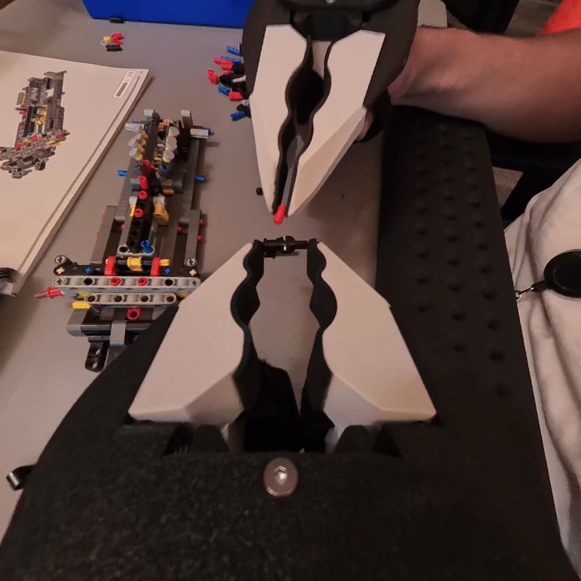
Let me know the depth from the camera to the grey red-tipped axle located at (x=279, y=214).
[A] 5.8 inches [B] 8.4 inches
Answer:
A
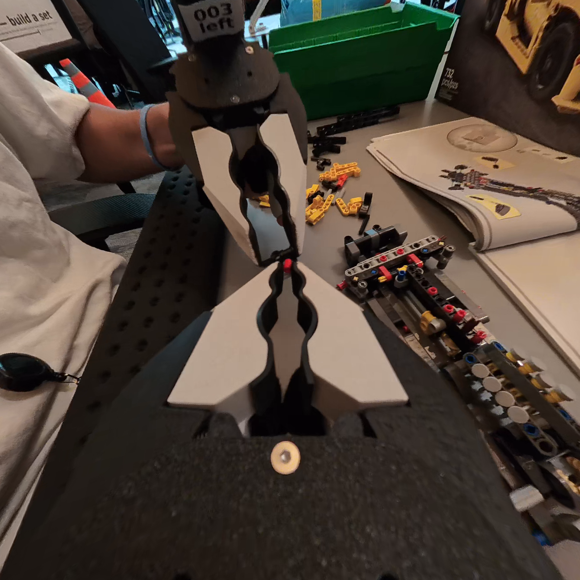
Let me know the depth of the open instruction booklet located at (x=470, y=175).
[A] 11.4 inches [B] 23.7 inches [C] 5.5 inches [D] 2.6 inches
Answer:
A
